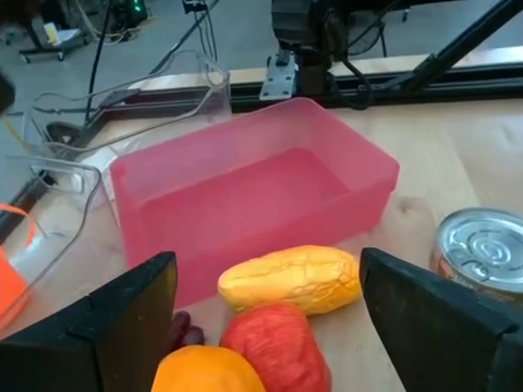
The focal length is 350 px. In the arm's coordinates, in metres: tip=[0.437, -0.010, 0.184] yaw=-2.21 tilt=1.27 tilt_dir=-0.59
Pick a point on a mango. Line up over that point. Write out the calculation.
Mango: pixel (293, 277)
Going straight down, the gripper lands: below the picture
Gap right in the picture ≈ 0.014 m
Gap up in the picture ≈ 0.098 m
Picture right, in the arm's axes = (cos(yaw), sin(yaw)) = (cos(-2.21), sin(-2.21)) = (-0.597, -0.803)
Picture up, in the arm's axes = (-sin(yaw), cos(yaw)) = (0.803, -0.597)
Move = gap right × picture right + gap up × picture up = 0.014 × (-0.597, -0.803) + 0.098 × (0.803, -0.597) = (0.070, -0.070) m
New position = tip + move = (0.437, -0.010) + (0.070, -0.070) = (0.507, -0.080) m
Length of the move = √(0.070² + (-0.070)²) = 0.099 m
Lined up to begin with (within 0.02 m)? 0.099 ≥ 0.02, so no
